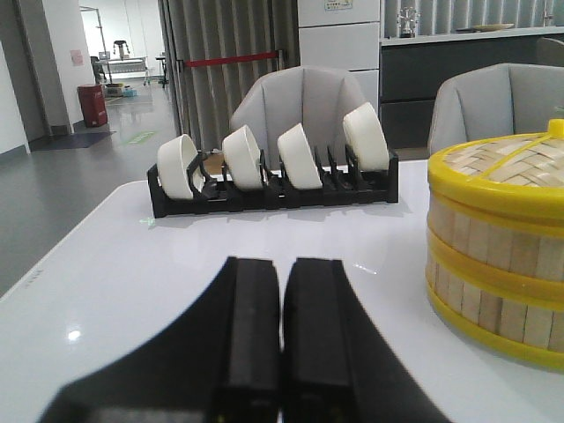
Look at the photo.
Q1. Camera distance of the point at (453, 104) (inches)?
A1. about 41.3 in

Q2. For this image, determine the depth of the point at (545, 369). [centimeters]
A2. about 35.0 cm

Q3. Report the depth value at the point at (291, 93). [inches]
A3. about 61.7 in

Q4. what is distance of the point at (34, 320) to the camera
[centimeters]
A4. about 46.5 cm

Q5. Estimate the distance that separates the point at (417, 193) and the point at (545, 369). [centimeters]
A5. about 41.6 cm

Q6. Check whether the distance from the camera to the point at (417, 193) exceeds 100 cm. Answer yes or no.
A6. no

